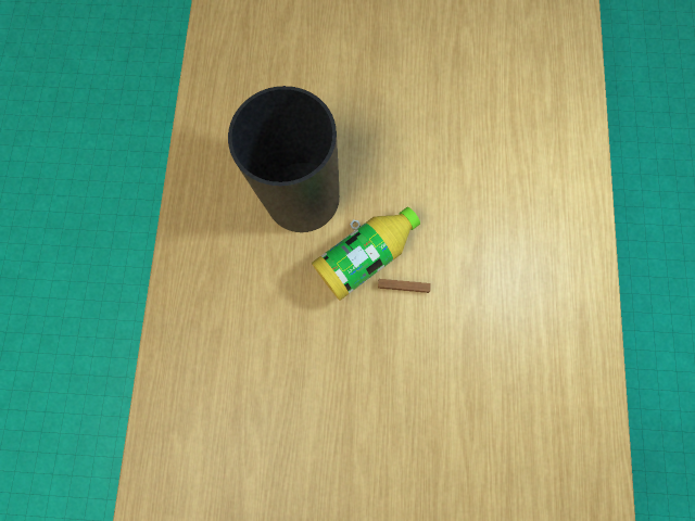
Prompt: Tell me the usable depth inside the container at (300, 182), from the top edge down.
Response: 0.182 m

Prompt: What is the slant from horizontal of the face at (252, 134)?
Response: 89 deg

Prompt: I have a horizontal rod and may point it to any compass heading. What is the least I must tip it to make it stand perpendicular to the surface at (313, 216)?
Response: 1 deg

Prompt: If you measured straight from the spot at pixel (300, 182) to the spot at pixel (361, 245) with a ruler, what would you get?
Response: 0.145 m

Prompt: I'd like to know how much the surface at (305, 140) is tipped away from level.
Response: 89 deg

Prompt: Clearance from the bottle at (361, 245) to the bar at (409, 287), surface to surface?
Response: 0.011 m

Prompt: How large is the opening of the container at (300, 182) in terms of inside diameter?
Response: 0.107 m

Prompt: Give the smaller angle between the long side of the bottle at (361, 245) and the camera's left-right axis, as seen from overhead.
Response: 37 deg

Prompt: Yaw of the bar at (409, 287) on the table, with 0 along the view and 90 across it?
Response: 80 deg

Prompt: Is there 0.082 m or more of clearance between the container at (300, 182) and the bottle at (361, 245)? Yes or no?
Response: no

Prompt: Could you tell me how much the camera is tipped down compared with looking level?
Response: 78 deg

